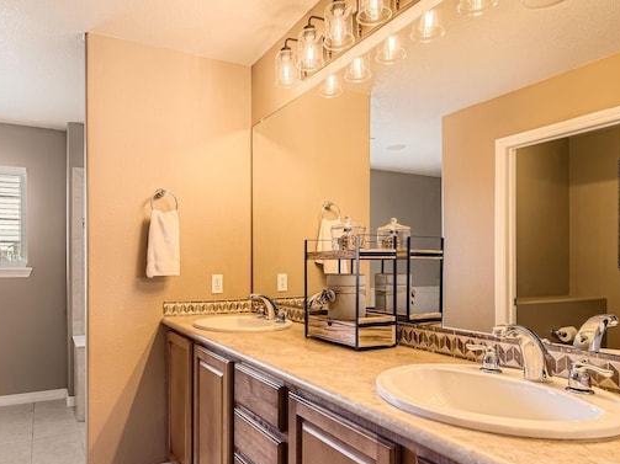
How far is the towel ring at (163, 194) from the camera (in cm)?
249.0
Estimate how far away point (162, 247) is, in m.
2.385
